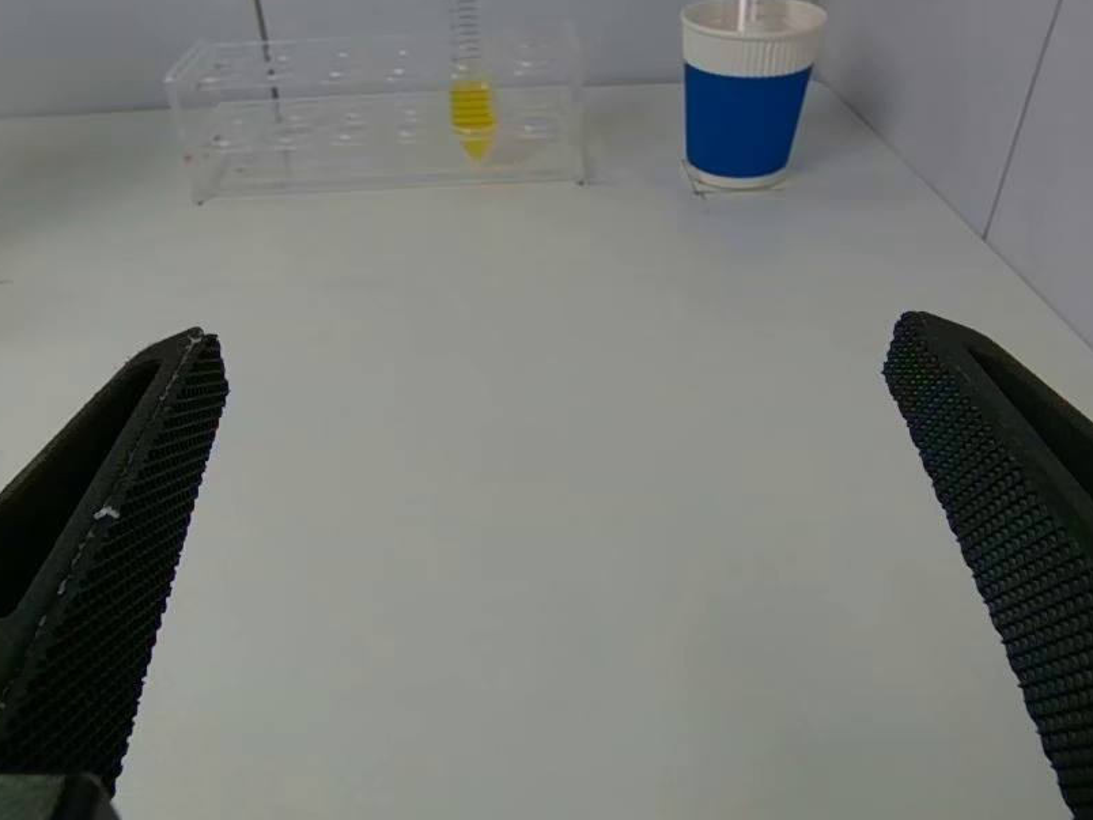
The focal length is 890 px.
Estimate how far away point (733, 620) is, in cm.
27.0
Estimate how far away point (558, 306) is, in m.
0.419
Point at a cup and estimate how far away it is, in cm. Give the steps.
Pixel: (749, 65)
Endpoints: (753, 10), (753, 186)
Apparent size = 186 - 10 = 176 px
Actual size: about 9.9 cm
Distance from the camera = focal length * actual size / apparent size = 890 * 9.9 / 176 = 50.1 cm
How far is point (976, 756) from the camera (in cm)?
23.1
